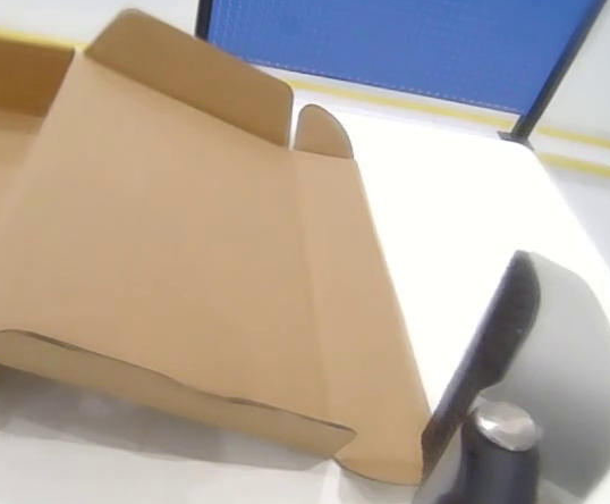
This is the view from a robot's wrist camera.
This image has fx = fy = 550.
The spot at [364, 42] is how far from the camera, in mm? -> That's 2357 mm.
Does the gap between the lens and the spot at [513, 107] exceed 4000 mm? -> Nope.
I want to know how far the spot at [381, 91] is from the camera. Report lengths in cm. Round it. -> The spot at [381, 91] sits about 252 cm away.
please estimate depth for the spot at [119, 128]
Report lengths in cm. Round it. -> About 39 cm from the camera.
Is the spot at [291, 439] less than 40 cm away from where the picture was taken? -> Yep.
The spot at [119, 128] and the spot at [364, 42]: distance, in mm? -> Best guess: 2146 mm.
